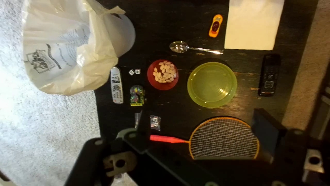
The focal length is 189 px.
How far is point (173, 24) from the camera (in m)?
0.686
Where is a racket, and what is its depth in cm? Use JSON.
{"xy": [224, 136], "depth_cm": 83.2}
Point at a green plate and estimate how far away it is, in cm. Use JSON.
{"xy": [211, 84], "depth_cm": 74.8}
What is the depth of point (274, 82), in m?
0.692
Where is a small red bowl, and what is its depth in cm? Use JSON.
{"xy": [163, 87], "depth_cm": 78.2}
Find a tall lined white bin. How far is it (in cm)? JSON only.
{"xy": [103, 51], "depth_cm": 47.4}
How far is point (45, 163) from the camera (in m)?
1.891
